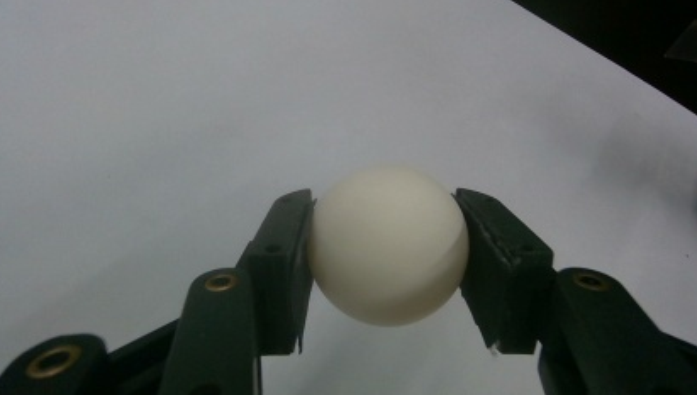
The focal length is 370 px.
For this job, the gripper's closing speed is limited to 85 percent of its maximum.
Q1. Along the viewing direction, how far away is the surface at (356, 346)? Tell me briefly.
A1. About 16.4 cm from the camera.

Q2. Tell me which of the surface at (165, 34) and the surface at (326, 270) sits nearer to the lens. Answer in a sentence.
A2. The surface at (326, 270) is closer.

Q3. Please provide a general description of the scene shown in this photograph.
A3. A dark two-jawed gripper with brass-coloured rings at its joints holds a smooth, off-white ball near the centre of the view. Behind it is a plain, pale surface with soft shadows. A dark area is visible in the upper right corner.

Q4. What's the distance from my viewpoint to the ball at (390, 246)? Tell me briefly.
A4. Depth: 6.8 cm.

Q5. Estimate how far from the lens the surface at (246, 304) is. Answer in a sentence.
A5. It's 6.6 cm away.

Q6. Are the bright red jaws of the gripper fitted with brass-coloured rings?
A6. The jaws do have brass-coloured rings near them, but the gripper is dark, nearly black, rather than bright red.

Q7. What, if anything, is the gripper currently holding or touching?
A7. The gripper is holding a smooth, off-white ball between its two jaws.

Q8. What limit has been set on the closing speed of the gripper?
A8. 85 percent of its maximum

